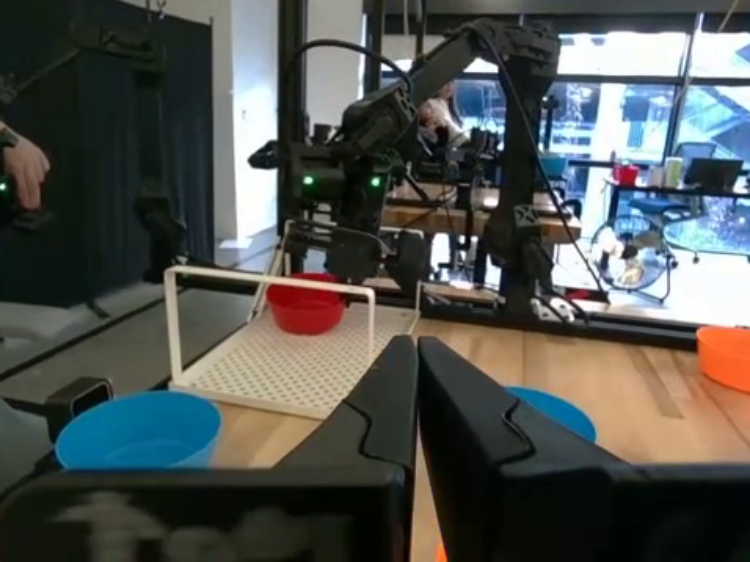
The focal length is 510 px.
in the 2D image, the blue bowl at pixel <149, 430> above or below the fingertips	Below
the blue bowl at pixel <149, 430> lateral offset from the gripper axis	Left 8.3 inches
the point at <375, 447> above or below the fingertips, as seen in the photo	Below
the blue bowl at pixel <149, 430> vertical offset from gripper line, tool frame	Down 8.9 inches
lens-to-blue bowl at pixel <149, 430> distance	17.5 inches
